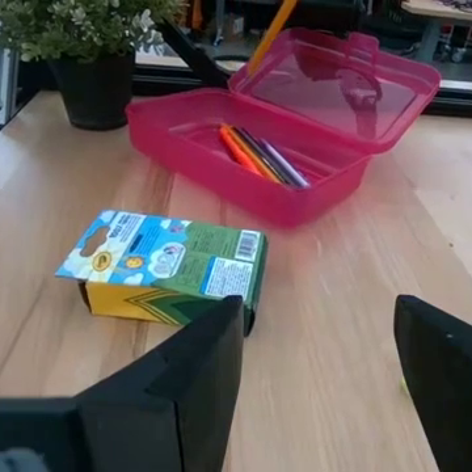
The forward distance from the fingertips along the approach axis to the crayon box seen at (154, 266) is 13.7 cm.
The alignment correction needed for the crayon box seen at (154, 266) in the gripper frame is 8.4 cm to the left and 5.1 cm down.
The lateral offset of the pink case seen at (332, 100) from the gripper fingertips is 5.0 cm to the right.
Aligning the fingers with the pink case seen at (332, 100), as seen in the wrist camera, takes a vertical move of 3.3 cm up.
